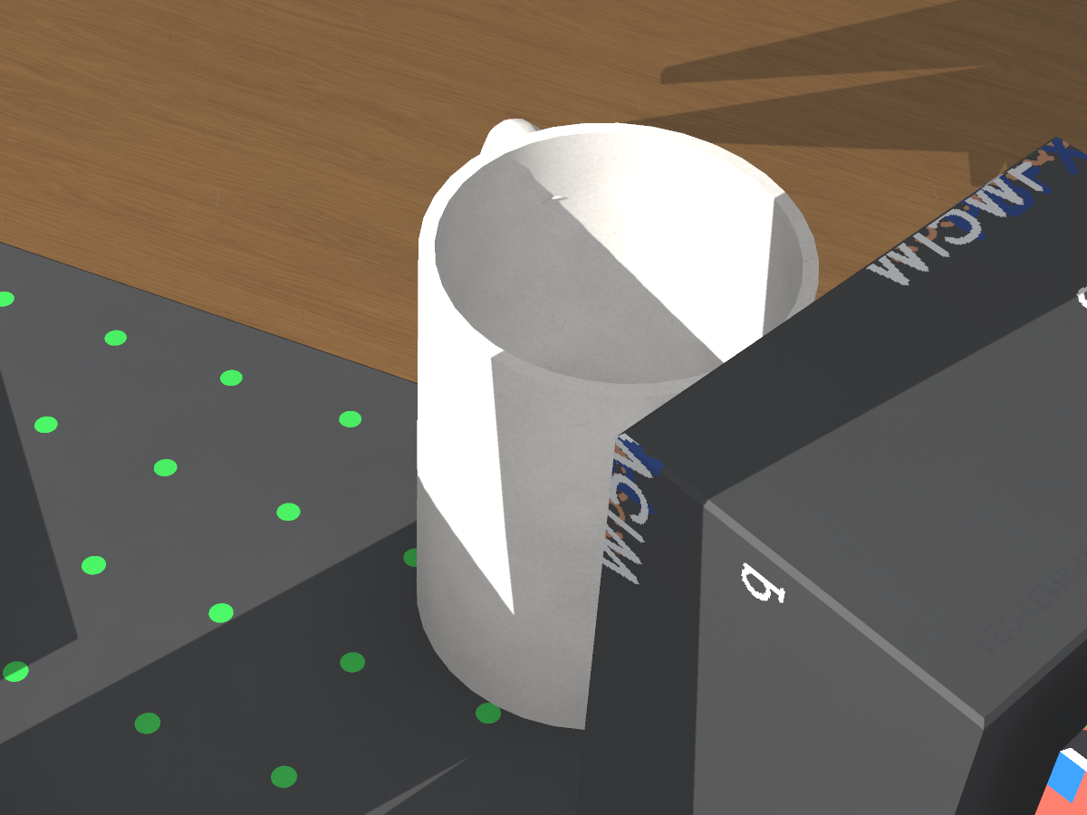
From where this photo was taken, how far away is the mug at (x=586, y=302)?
453 mm

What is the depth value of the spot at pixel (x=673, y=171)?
424 mm

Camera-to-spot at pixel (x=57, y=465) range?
488 mm

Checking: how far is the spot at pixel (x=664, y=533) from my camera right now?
285 mm

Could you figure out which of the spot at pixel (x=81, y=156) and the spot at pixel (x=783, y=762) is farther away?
the spot at pixel (x=81, y=156)

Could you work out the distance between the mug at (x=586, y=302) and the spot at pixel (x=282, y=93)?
1302 mm

